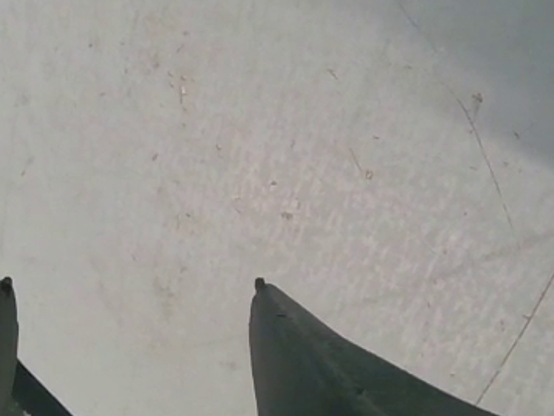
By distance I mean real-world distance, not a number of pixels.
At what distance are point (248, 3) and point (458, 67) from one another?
0.224ft

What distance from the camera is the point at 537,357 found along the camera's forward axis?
191mm

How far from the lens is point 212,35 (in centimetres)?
22.5

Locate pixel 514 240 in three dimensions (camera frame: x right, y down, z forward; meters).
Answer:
(0.059, 0.008, 0.187)

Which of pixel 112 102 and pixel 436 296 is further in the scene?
pixel 112 102

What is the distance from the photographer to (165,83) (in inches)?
9.53

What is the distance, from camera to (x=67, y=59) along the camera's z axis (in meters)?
0.269

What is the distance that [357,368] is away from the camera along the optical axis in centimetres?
9.9

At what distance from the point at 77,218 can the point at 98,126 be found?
48 millimetres

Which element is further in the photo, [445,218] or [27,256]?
[27,256]

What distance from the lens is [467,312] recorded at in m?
0.199

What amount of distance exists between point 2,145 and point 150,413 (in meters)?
0.147

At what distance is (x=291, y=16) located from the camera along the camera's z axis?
0.679ft

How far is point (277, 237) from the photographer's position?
0.755 ft

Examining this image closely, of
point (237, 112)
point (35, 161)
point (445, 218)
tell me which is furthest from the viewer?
point (35, 161)

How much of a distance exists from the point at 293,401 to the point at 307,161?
118 millimetres

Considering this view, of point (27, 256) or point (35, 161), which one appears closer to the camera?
point (35, 161)

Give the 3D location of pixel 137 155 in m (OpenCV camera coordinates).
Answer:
(-0.055, -0.021, 0.258)

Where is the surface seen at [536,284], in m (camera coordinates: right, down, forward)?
(0.064, 0.020, 0.187)

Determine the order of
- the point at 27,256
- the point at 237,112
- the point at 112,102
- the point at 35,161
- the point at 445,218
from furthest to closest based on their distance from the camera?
the point at 27,256 > the point at 35,161 > the point at 112,102 > the point at 237,112 > the point at 445,218

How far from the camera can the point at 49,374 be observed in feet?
1.102

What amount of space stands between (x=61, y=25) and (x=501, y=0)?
17.0 cm

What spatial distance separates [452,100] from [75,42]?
0.152m
